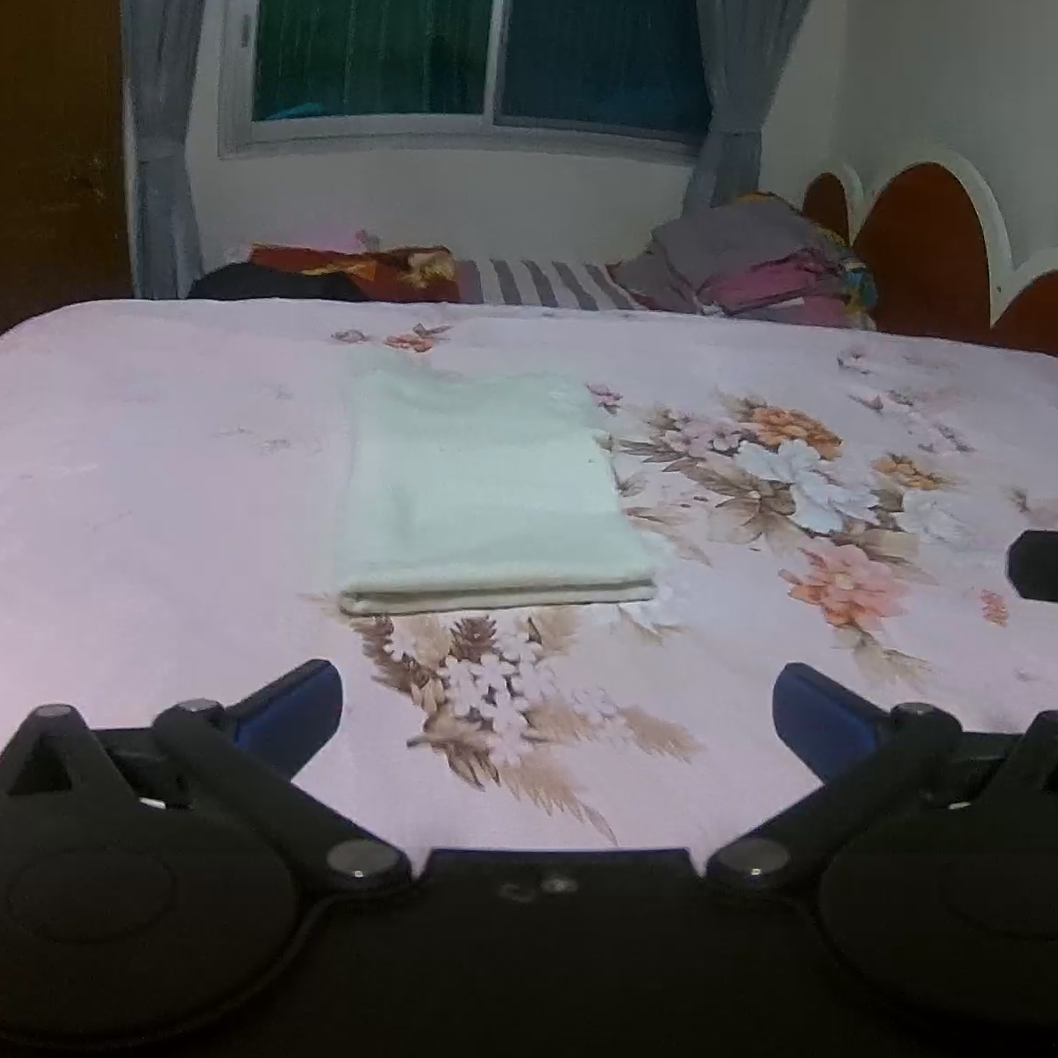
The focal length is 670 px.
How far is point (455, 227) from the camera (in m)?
1.934
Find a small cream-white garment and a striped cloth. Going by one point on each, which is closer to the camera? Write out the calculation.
Small cream-white garment: at (479, 492), depth: about 32.2 cm
Striped cloth: at (540, 285), depth: about 180.3 cm
Depths: 32.2 < 180.3
Answer: small cream-white garment
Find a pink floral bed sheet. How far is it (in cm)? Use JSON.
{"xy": [129, 485], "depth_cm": 40.0}
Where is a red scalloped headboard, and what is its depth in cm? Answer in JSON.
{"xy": [923, 253], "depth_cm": 145.8}
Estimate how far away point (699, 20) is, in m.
1.647
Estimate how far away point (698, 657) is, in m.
0.274
